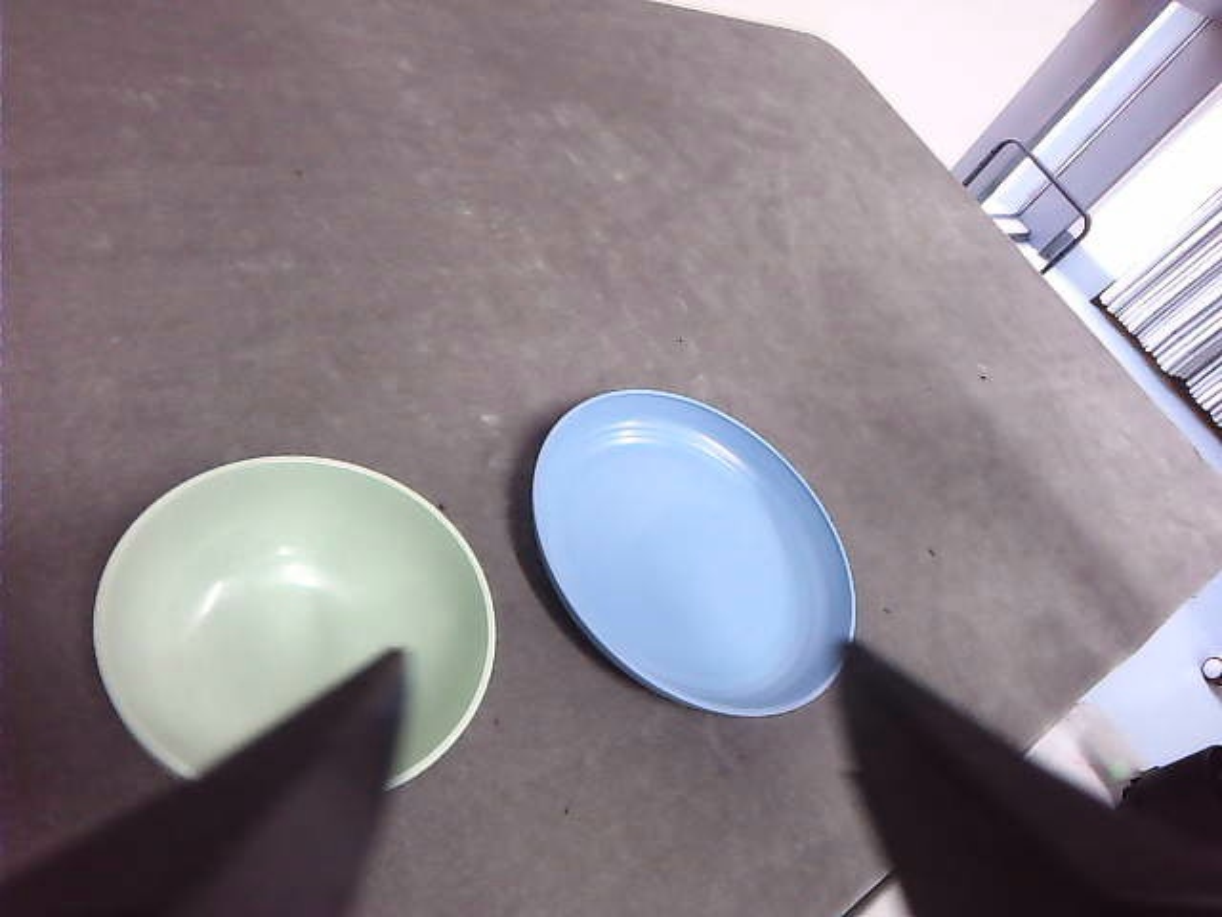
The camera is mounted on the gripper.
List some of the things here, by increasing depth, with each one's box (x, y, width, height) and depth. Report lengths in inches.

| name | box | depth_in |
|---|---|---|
| green bowl | [94, 457, 401, 330] | 13.7 |
| blue plate | [533, 390, 322, 326] | 19.1 |

